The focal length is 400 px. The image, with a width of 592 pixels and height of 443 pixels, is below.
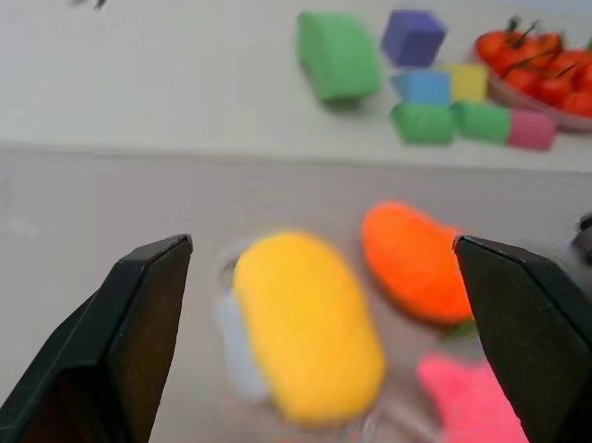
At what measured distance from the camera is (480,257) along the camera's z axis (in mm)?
91

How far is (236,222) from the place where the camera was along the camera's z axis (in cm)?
28.0

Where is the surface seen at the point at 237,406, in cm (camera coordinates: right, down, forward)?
(-2.9, 9.3, 19.8)

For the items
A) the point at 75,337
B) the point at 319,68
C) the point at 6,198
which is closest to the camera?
the point at 75,337

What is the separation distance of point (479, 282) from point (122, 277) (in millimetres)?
76

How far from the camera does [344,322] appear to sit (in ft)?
0.66

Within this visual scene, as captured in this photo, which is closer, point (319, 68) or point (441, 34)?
point (319, 68)

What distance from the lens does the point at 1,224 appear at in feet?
0.82

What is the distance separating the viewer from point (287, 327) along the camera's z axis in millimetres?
196

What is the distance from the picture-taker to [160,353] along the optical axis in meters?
0.08

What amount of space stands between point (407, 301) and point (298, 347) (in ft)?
0.27

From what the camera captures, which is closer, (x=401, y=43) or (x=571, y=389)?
(x=571, y=389)

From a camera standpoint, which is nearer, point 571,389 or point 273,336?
point 571,389

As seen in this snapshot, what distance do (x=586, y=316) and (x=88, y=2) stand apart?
22.37 inches

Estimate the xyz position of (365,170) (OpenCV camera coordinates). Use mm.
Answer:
(60, -44, 346)

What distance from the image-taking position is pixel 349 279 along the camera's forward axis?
0.728ft

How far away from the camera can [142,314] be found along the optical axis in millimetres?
69

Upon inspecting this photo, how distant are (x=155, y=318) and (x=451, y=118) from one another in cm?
37.4

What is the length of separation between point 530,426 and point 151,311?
0.240 ft

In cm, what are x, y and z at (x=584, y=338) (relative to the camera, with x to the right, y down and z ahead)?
(4.4, 1.8, 6.1)

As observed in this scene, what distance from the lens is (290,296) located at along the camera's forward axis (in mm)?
204

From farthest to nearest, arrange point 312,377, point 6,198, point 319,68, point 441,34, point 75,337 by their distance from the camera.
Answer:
point 441,34 → point 319,68 → point 6,198 → point 312,377 → point 75,337

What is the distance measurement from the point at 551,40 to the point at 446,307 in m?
0.42
